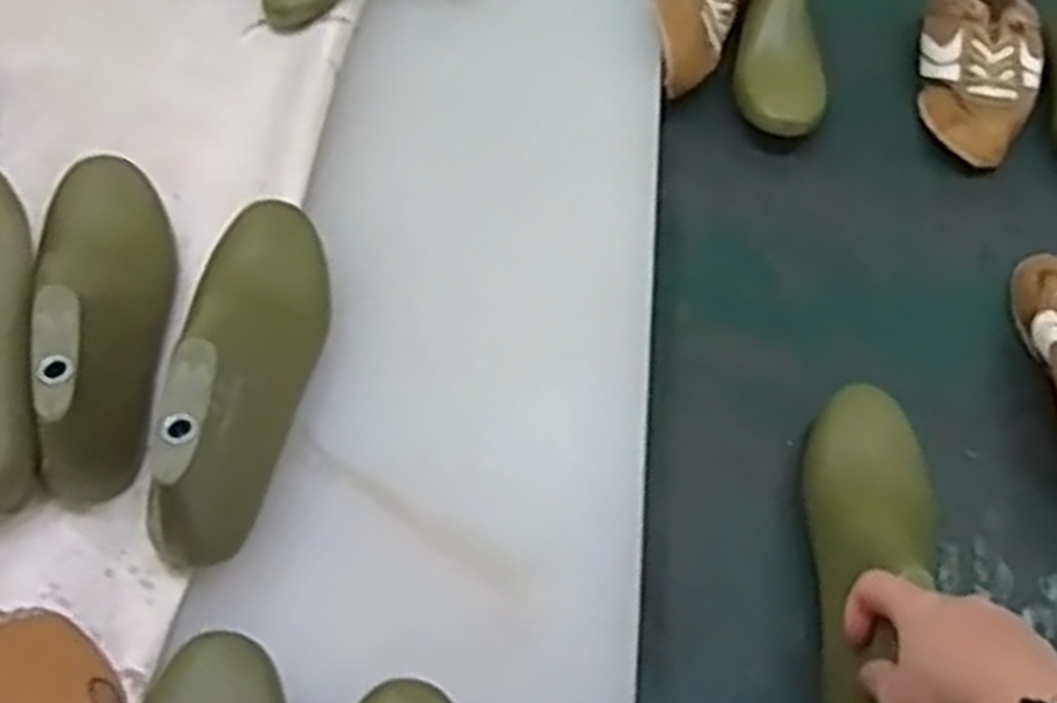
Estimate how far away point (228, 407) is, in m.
0.56
